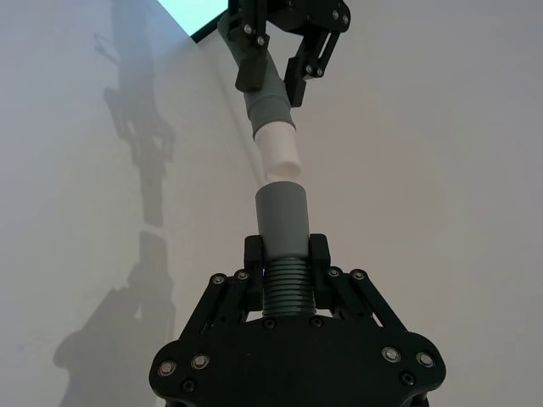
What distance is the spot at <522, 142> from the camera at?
54.1 cm
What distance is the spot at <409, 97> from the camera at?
62.2 cm
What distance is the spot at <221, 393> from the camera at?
9.9 cm
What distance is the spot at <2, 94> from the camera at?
24.2 cm
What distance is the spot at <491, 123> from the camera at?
56.3 cm
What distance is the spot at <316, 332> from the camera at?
11.4 cm
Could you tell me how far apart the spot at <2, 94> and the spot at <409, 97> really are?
60.3 cm
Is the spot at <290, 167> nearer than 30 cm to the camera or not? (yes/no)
yes
